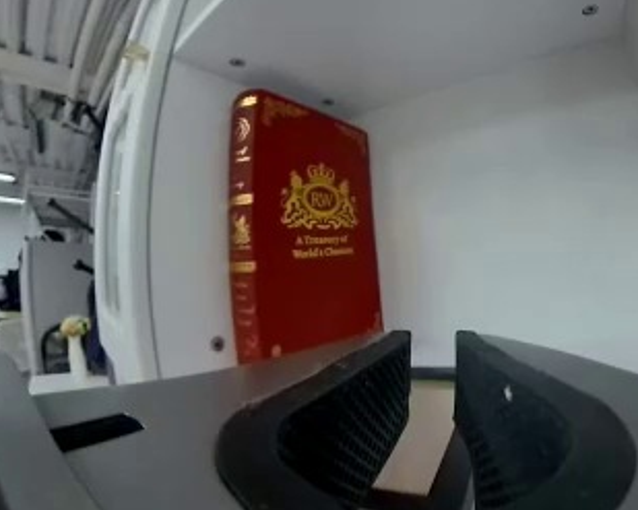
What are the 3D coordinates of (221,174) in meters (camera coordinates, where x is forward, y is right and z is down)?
(0.317, -0.099, -0.077)

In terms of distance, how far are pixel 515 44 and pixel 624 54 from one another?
0.372 ft

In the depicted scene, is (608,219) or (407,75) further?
(407,75)

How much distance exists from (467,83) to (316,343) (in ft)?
1.07

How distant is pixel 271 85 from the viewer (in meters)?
0.33

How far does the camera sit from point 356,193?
37.5 centimetres

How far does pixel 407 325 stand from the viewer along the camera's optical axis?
0.37 m

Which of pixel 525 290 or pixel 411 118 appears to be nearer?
pixel 525 290

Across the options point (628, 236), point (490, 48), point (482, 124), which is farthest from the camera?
point (482, 124)

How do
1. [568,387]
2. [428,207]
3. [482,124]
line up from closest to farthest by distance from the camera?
[568,387]
[482,124]
[428,207]

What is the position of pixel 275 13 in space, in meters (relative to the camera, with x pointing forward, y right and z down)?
(0.207, -0.047, -0.182)

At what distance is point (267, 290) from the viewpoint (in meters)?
0.29

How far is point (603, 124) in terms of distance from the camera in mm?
185

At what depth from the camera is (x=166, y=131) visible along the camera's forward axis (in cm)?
27.7

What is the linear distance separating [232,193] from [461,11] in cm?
25.9

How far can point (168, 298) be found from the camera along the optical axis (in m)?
0.28

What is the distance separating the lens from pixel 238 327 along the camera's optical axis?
307mm

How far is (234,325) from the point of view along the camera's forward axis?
1.036ft

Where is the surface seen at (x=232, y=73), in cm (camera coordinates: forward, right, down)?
(29.9, -10.0, -18.0)

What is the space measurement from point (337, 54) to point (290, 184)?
5.31 inches

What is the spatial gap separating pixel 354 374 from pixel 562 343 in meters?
0.27

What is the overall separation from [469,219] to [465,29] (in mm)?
193

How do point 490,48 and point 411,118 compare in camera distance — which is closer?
point 490,48
